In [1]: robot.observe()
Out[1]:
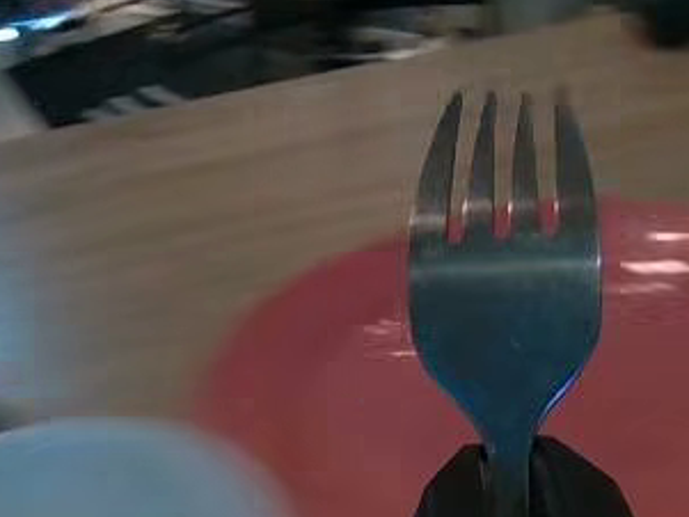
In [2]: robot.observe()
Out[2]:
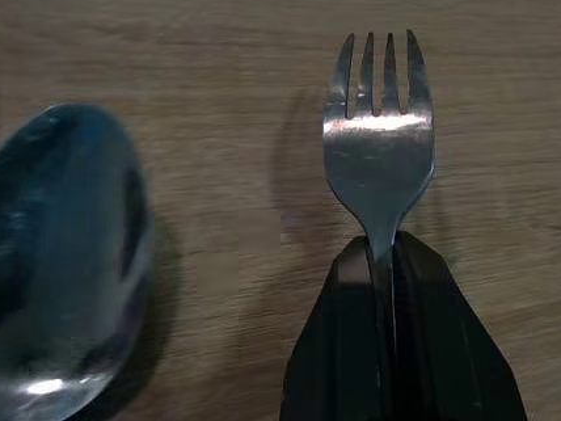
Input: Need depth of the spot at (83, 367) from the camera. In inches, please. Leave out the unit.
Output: 4.1
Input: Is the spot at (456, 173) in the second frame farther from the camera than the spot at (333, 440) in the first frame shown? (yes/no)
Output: no
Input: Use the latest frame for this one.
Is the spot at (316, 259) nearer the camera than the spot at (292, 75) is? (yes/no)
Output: yes
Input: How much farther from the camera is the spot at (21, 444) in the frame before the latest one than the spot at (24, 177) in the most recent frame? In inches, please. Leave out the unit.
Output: 5.6
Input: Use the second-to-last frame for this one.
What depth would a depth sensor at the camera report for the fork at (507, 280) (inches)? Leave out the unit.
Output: 4.7
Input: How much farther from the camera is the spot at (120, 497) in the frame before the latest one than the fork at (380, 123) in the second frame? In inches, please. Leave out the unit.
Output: 4.9
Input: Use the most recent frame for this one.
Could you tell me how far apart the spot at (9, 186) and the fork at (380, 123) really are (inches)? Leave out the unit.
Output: 3.1
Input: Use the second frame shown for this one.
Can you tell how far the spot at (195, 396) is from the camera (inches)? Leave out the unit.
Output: 4.6
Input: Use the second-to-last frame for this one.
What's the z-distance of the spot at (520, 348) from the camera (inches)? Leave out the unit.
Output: 4.5
